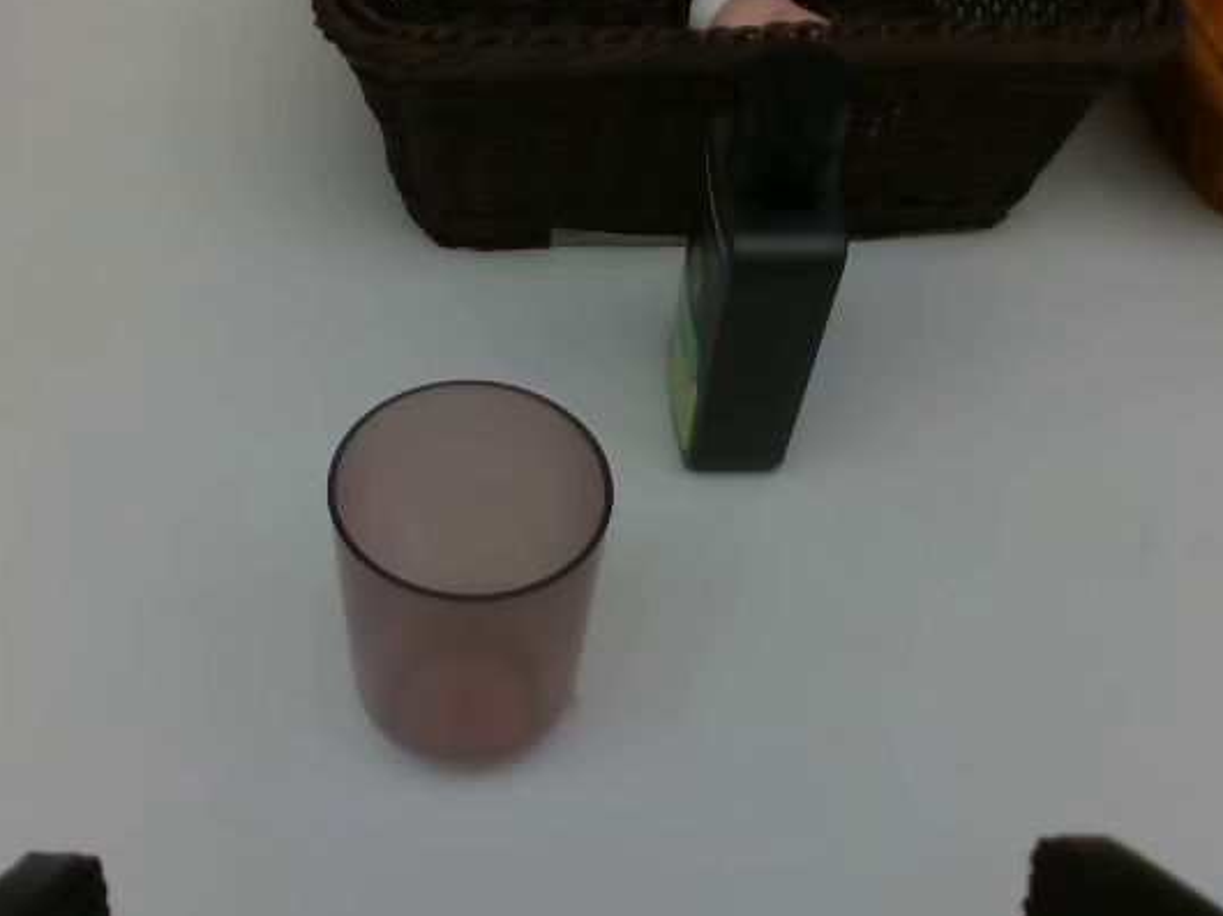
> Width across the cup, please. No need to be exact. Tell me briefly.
It's about 7 centimeters across.
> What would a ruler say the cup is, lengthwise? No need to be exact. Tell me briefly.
My estimate is 11 centimeters.
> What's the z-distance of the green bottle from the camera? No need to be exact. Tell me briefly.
Estimated at 41 centimeters.
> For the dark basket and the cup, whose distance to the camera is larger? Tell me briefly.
That's the dark basket.
